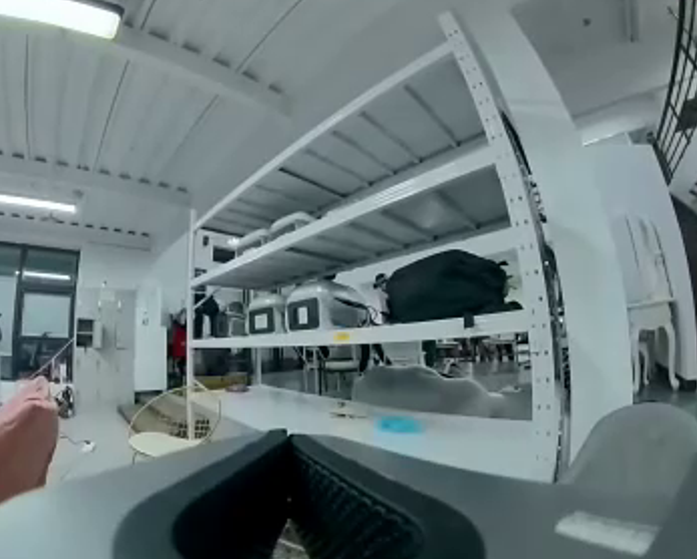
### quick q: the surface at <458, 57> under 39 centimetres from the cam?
No

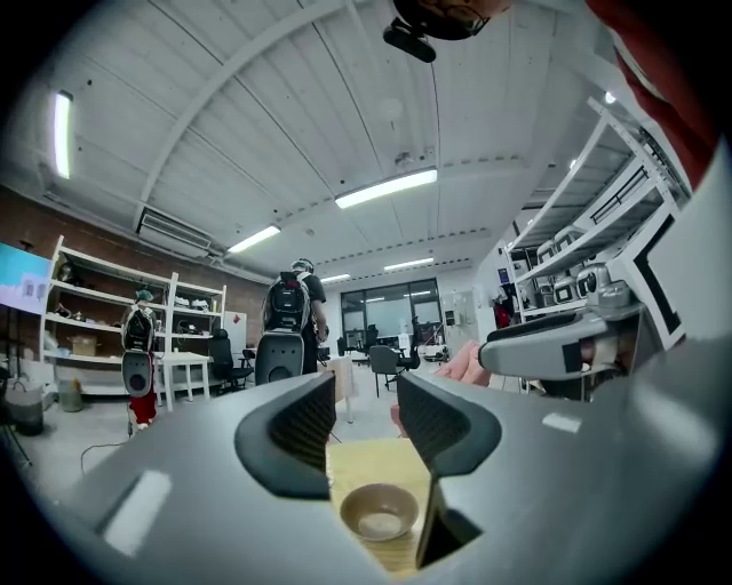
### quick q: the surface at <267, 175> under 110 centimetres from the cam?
No

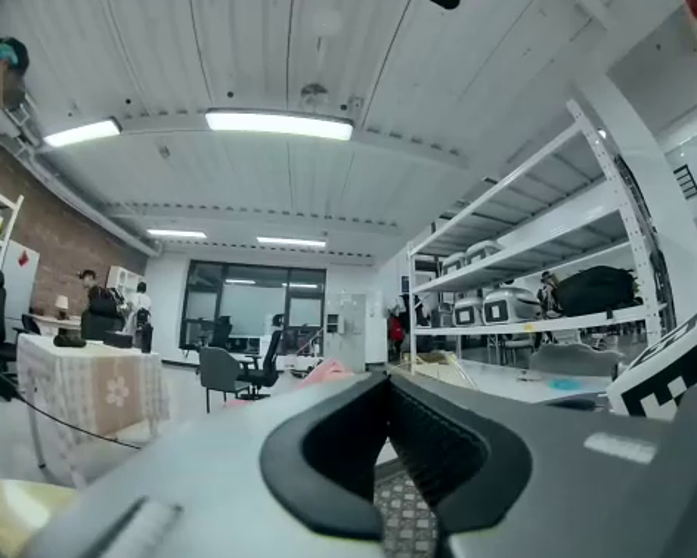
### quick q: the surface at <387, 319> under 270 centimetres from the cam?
No

